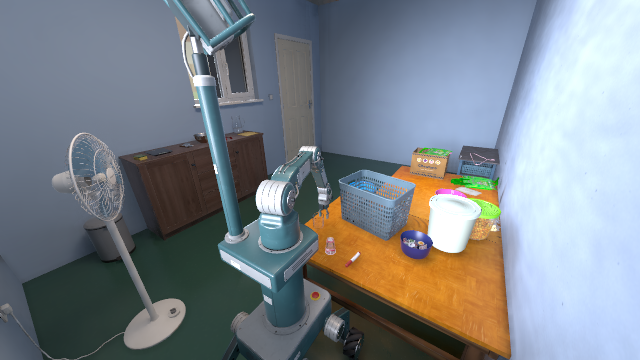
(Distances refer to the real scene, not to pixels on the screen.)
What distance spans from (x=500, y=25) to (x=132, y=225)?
4738mm

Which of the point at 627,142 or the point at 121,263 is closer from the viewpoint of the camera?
the point at 627,142

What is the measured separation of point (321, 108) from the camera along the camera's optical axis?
14.918 feet

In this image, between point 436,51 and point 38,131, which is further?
point 436,51

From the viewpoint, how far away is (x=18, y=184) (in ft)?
5.39

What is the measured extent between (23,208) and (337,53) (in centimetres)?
420.6

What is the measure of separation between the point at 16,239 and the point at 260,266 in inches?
90.82

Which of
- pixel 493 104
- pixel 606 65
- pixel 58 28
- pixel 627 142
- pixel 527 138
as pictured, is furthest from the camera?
pixel 493 104

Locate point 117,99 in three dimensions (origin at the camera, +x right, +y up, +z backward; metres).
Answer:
(-1.797, 0.714, -1.994)

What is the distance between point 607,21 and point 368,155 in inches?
142.30

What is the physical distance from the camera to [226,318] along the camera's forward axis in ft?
4.73

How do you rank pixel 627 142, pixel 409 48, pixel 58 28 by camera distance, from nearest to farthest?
pixel 627 142, pixel 58 28, pixel 409 48

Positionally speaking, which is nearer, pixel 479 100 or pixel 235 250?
pixel 235 250

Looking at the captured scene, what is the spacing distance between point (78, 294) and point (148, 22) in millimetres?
2330

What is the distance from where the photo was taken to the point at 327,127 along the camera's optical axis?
15.161 ft

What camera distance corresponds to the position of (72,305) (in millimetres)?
1561

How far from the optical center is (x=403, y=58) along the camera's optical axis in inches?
135.02

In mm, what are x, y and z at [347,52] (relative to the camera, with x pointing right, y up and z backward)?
(474, 2198, -3873)

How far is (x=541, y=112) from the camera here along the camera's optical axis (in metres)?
1.20

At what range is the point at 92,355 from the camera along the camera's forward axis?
4.145 feet

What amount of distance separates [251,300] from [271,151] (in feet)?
8.19

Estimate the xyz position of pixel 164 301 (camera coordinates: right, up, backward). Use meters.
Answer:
(-1.071, -0.837, -1.548)

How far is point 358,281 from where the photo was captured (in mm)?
1129
